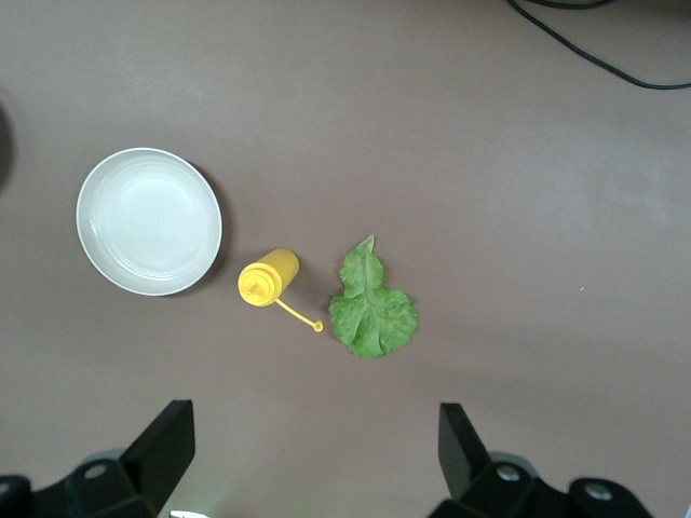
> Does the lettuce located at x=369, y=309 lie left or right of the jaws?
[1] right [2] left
1
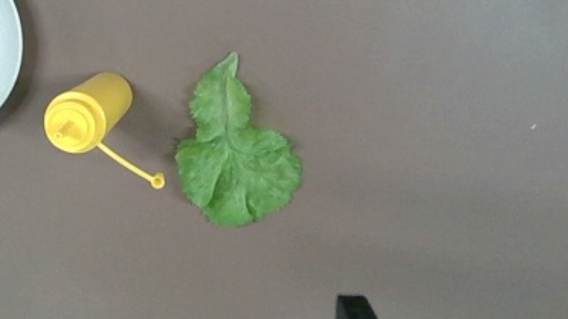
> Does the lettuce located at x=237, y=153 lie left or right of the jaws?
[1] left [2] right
2
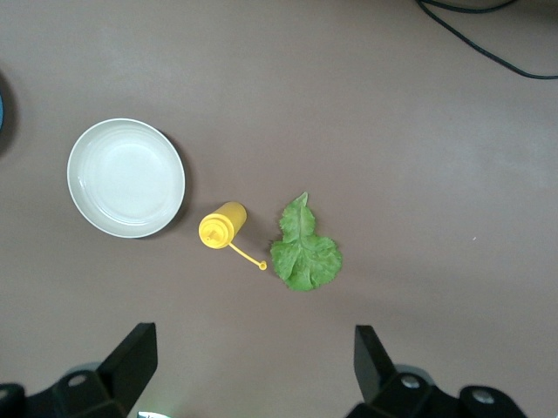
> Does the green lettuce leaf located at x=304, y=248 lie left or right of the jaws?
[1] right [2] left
1
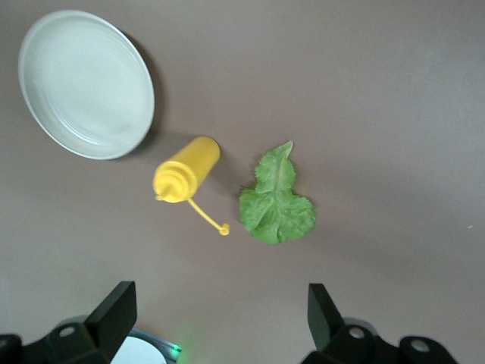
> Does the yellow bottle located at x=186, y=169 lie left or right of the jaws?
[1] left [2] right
1
